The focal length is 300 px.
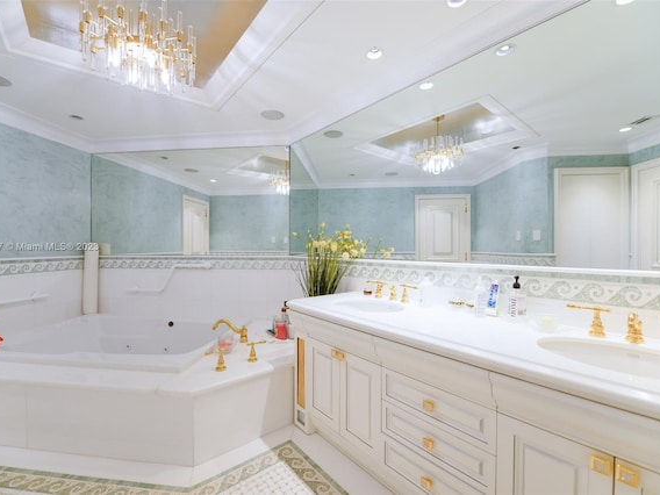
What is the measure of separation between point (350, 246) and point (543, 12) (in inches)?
60.7

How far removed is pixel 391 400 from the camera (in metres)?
1.27

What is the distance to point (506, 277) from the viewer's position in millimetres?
1466

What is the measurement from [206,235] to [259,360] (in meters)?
1.58

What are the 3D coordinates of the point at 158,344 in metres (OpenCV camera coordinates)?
(-1.66, 0.94, 2.82)

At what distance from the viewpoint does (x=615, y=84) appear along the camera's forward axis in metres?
1.14

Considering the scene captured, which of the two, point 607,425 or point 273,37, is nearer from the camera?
point 607,425

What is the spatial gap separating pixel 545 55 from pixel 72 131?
3.60m

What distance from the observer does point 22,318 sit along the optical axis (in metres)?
2.40

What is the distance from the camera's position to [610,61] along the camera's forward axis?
115 cm

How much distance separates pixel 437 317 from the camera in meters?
1.41

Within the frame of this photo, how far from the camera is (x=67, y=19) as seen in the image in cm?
157

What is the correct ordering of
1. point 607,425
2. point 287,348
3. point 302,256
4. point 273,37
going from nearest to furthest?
point 607,425 → point 273,37 → point 287,348 → point 302,256

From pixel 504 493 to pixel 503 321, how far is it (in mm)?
638

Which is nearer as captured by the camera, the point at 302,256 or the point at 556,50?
the point at 556,50

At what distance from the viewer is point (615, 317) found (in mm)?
1156

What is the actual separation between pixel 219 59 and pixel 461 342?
210 centimetres

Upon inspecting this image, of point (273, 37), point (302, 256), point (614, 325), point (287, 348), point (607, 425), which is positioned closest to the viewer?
point (607, 425)

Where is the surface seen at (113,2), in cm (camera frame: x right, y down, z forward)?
(-113, -128, 152)

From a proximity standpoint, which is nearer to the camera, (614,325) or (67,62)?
(614,325)

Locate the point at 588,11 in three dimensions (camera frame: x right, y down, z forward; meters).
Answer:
(1.00, -0.92, 1.18)

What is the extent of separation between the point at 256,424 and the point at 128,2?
243 cm

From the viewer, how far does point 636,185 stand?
1114 mm
